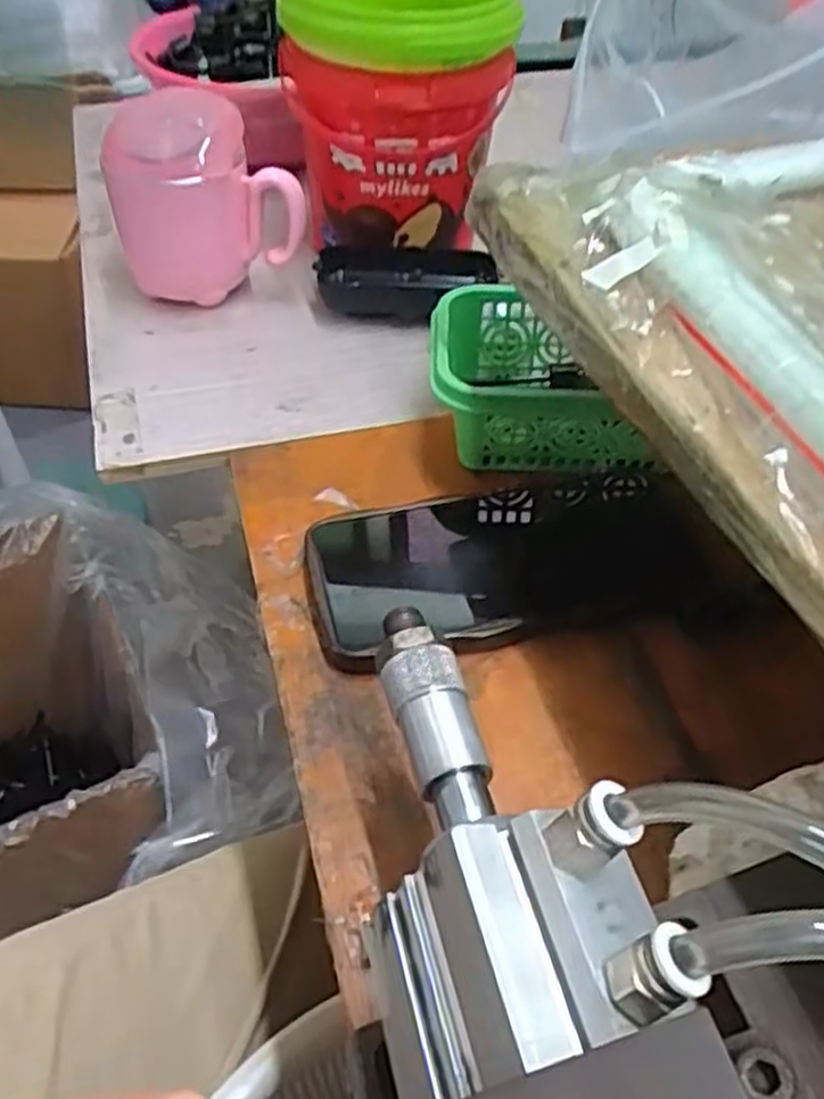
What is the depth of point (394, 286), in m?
0.506
